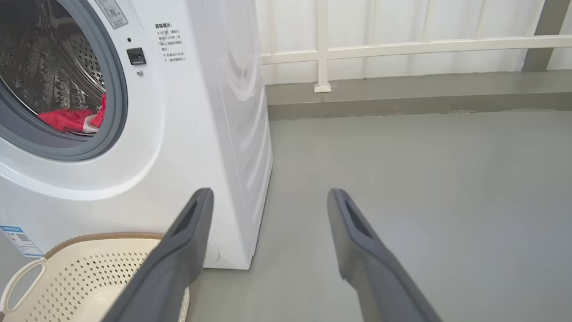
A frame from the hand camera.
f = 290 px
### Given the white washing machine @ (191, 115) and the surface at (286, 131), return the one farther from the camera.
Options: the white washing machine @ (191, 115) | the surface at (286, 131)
the surface at (286, 131)

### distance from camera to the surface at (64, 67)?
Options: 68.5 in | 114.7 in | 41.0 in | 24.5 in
24.5 in

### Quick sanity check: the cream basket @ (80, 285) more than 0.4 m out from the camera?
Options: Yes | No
Yes

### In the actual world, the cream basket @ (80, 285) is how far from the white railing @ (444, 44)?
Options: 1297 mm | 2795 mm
1297 mm

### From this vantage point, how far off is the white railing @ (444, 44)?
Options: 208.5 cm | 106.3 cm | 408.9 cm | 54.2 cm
106.3 cm

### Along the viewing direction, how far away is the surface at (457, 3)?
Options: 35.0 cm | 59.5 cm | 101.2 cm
101.2 cm

